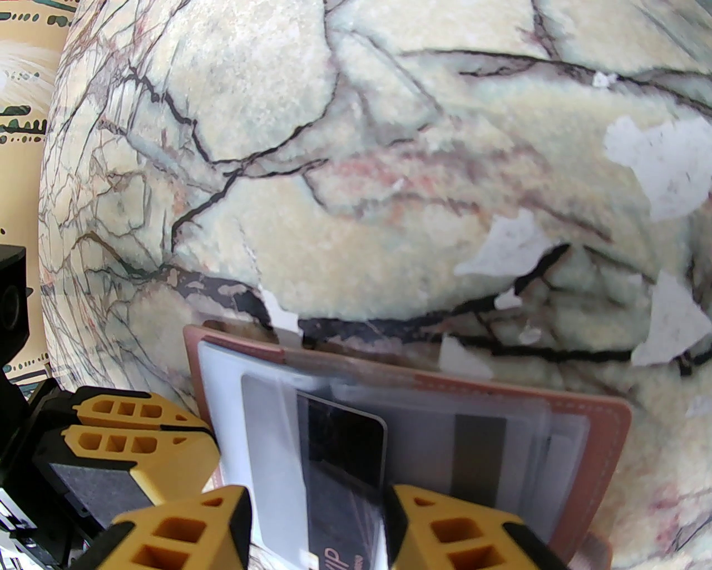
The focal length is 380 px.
Input: closer one? the point at (149, 416) / the point at (479, 247)
Output: the point at (479, 247)
Input: Out of the point at (69, 456) and the point at (613, 313), which is closer in?
Output: the point at (613, 313)
Input: For my depth test, please say which of the point at (449, 239) and the point at (151, 475) is the farther object.
Output: the point at (151, 475)
Input: Report the depth value at the point at (563, 278).
Output: roughly 73 mm
Input: Now find how far the point at (151, 475) is from the point at (449, 239).
Output: roughly 128 mm
